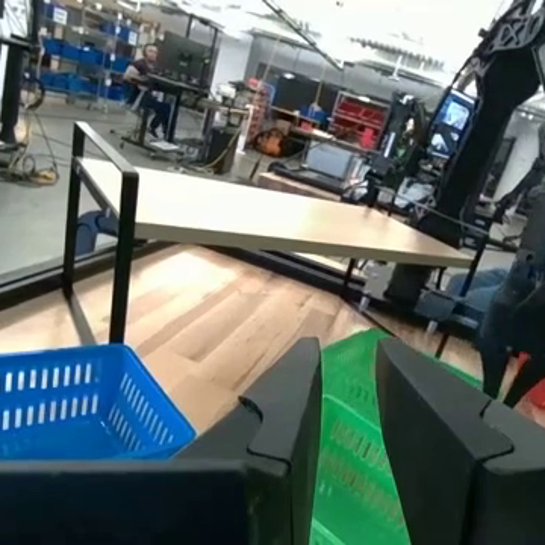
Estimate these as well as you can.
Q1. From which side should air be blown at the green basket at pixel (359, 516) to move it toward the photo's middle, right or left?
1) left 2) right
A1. 2)

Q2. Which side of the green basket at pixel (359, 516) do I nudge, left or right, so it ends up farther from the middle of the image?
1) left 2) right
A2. 1)

